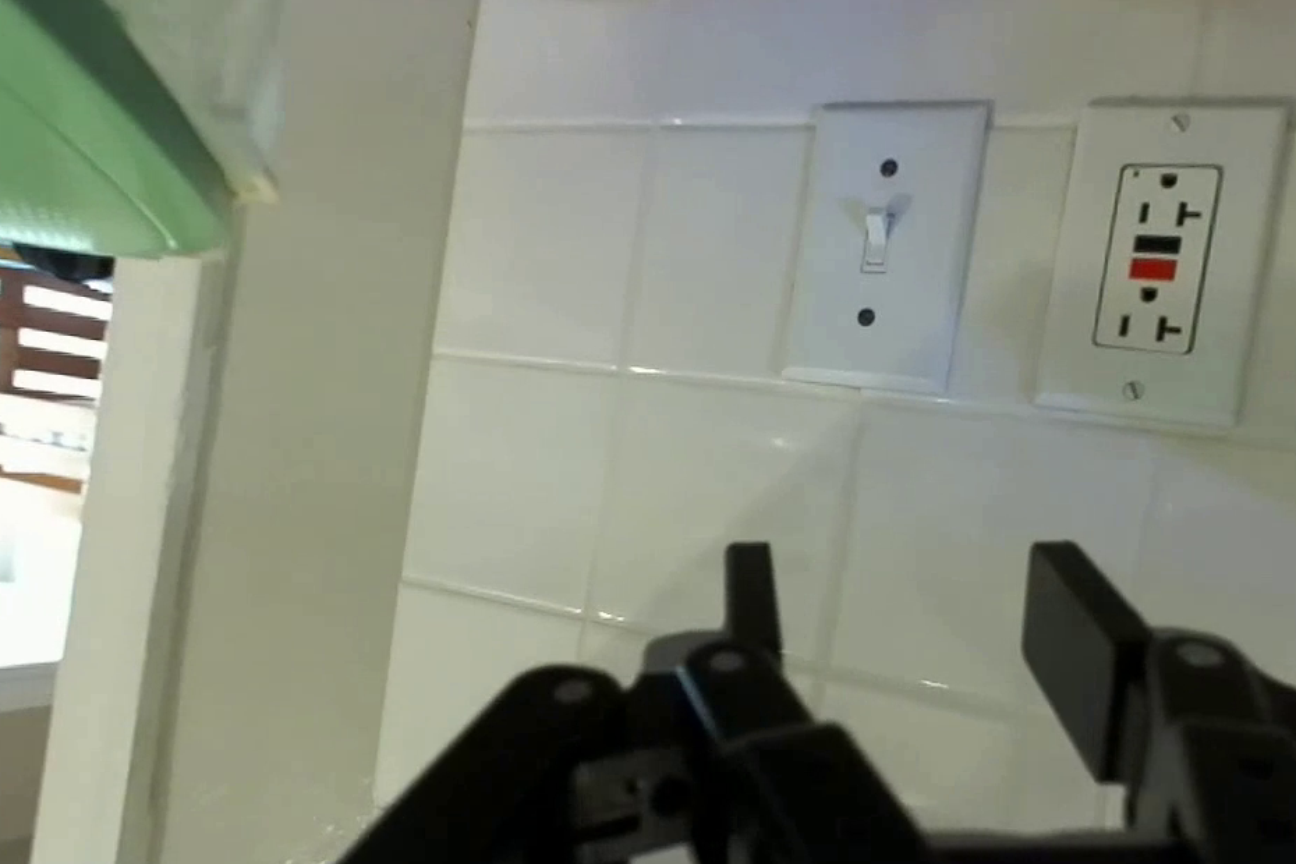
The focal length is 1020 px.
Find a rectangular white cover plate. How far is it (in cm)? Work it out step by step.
Location: (917, 257)
Opposite edges: (866, 388), (906, 104)
Size in the image = √((906 − 866)² + (388 − 104)²) = 287 px
Real size ≈ 11.5 cm
Distance = focal length × real size ÷ size in the image = 1020 × 11.5 ÷ 287 = 40.9 cm
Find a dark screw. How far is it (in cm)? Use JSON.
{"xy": [888, 169], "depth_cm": 40.9}
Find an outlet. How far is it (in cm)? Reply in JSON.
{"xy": [1158, 262], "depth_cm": 36.6}
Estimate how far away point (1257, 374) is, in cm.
35.6
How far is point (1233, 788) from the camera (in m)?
0.09
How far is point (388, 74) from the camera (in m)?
0.52
